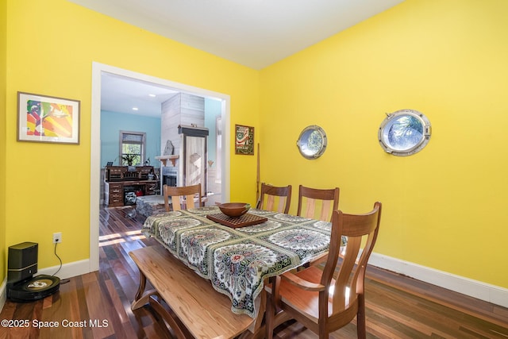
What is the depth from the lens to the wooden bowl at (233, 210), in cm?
171.8
